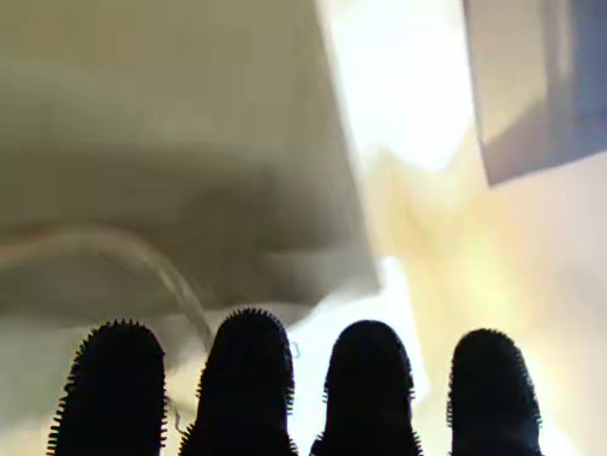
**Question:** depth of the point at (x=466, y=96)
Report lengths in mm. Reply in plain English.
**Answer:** Relative to the camera, the point at (x=466, y=96) sits at a depth of 796 mm.

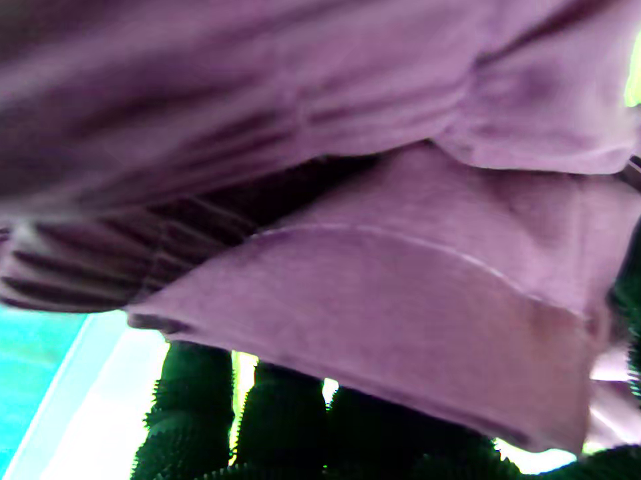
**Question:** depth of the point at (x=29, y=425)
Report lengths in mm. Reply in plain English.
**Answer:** Relative to the camera, the point at (x=29, y=425) sits at a depth of 292 mm.

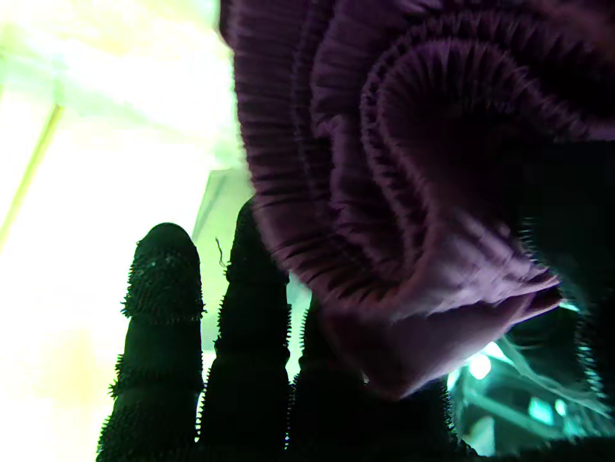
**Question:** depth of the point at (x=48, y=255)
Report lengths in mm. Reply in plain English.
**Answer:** Relative to the camera, the point at (x=48, y=255) sits at a depth of 499 mm.

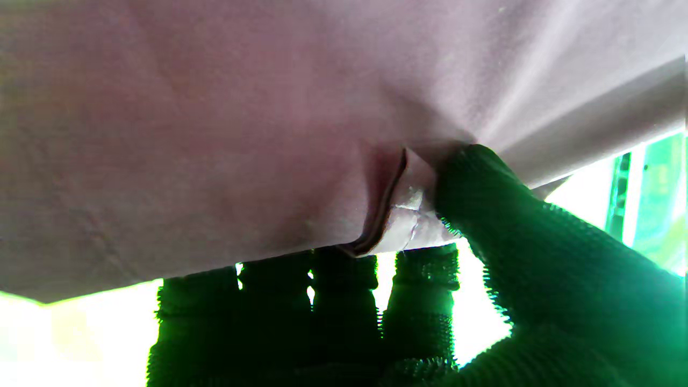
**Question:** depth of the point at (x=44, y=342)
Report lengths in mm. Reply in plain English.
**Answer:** Relative to the camera, the point at (x=44, y=342) sits at a depth of 308 mm.

